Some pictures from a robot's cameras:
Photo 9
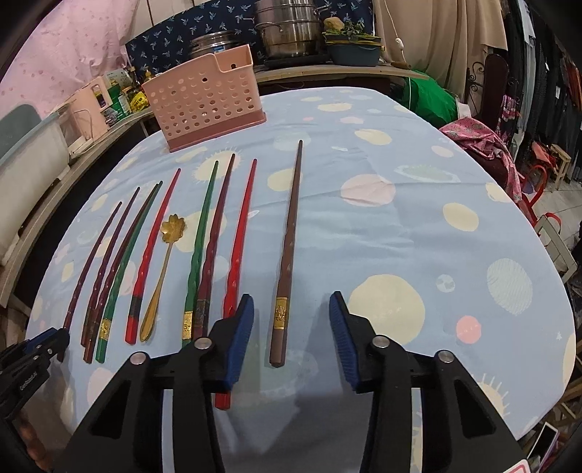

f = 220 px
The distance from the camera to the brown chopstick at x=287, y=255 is 151 mm.
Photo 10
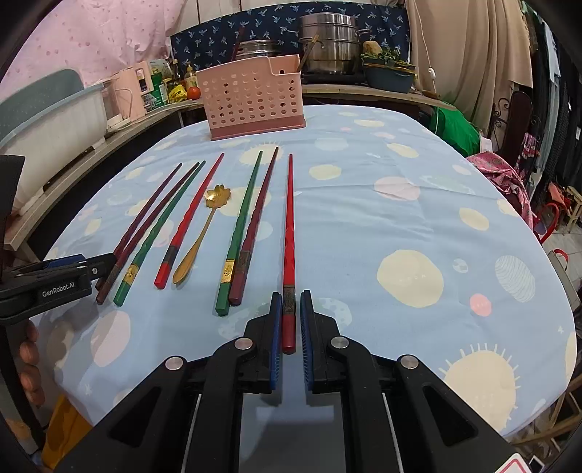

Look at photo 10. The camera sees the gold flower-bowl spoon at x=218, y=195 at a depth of 213 mm.
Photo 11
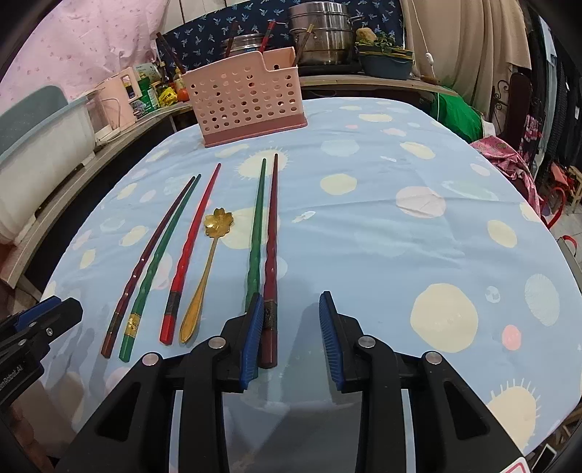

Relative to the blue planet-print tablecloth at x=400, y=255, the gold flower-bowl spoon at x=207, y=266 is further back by 23 mm.
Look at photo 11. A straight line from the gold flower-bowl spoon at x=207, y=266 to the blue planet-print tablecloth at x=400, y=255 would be 141 mm long.
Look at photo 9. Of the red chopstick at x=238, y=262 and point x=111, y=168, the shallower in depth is the red chopstick at x=238, y=262.
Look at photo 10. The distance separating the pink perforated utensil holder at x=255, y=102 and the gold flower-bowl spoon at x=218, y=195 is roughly 233 mm.
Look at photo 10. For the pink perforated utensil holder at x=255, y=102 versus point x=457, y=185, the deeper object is the pink perforated utensil holder at x=255, y=102.
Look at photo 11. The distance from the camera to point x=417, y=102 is 692 mm.
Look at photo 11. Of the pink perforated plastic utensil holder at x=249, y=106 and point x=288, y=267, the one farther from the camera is the pink perforated plastic utensil holder at x=249, y=106.
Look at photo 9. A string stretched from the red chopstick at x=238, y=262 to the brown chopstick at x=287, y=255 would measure 35 mm.
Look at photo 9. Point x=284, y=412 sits 91 mm from the camera.
